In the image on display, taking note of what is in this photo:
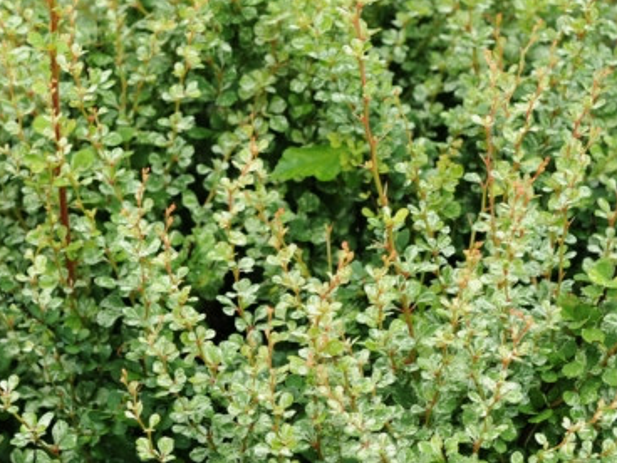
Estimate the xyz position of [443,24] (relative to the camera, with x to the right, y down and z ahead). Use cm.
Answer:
(27, -42, 274)

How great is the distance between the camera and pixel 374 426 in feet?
6.76

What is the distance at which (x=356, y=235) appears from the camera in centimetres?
267

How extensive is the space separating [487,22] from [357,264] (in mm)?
620

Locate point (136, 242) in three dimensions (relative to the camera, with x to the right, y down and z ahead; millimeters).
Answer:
(-275, 17, 2209)

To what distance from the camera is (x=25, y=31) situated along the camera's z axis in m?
2.32

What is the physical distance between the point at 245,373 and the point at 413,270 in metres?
0.31

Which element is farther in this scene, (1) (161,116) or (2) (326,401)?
(1) (161,116)

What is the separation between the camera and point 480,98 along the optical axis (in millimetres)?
2423

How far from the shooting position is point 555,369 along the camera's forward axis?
2.31m

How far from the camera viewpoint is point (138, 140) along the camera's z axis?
249 centimetres

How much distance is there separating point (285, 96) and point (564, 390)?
768 mm

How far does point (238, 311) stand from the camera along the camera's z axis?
2.27m

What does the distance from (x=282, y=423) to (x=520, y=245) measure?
458mm

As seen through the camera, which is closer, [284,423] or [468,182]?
[284,423]

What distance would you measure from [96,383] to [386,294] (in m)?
0.70

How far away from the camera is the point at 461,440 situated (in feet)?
7.03

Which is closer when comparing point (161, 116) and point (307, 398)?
point (307, 398)

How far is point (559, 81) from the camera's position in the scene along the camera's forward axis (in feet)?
8.23

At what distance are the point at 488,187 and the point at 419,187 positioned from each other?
0.12 metres

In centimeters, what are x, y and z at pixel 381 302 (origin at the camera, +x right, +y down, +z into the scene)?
(11, 11, 209)
